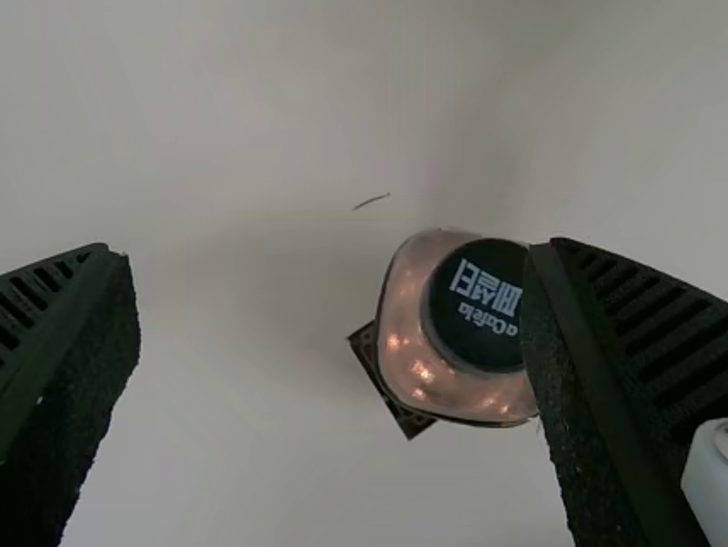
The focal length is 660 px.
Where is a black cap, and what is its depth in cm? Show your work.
Location: (472, 291)
Edge pixels: (471, 365), (475, 239)
Span in pixels = √((475 - 471)² + (365 - 239)²) = 126 px
True span ≈ 3.6 cm
Depth = focal length · true span / span in pixels = 660 · 3.6 / 126 = 18.9 cm
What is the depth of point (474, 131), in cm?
38.2
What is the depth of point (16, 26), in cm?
40.1
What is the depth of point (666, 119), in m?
0.384
